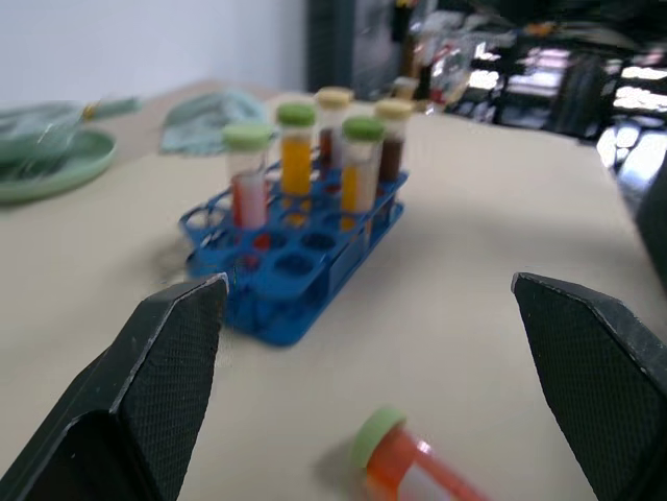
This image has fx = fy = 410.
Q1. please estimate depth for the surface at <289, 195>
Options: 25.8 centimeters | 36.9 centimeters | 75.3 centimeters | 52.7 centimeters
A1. 36.9 centimeters

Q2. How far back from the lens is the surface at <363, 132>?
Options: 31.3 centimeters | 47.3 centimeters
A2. 31.3 centimeters

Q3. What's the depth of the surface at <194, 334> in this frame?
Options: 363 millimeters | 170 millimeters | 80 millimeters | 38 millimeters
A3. 80 millimeters

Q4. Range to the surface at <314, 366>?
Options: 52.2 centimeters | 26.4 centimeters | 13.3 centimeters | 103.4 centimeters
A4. 26.4 centimeters

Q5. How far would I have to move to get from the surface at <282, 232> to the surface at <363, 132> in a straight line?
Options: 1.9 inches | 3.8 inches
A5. 3.8 inches

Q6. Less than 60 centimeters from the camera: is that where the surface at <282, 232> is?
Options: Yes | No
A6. Yes

